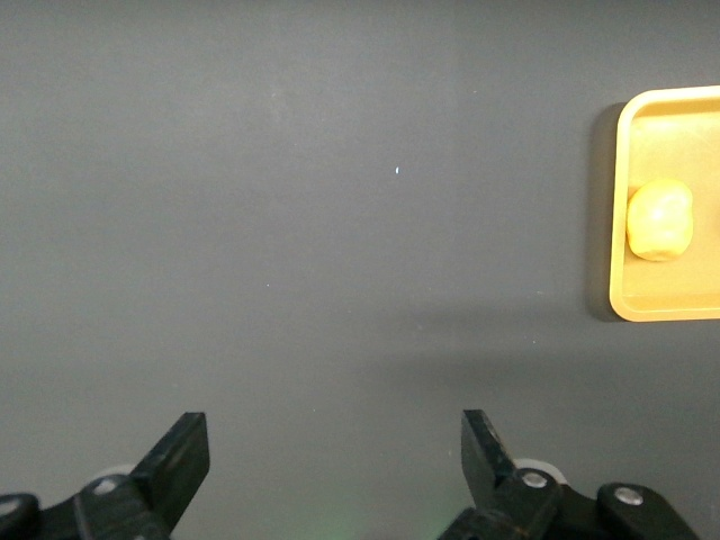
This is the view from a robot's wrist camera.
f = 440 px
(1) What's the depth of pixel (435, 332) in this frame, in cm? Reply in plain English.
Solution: Pixel (435, 332) appears at a camera distance of 56.5 centimeters.
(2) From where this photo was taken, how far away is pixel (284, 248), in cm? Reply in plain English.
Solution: From the viewpoint of this photo, pixel (284, 248) is 55.3 centimeters away.
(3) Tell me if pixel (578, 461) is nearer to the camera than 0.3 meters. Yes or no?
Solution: No.
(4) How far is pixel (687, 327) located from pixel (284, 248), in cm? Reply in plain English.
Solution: The straight-line distance between pixel (687, 327) and pixel (284, 248) is 52.3 centimeters.
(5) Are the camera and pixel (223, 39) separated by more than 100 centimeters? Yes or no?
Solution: No.
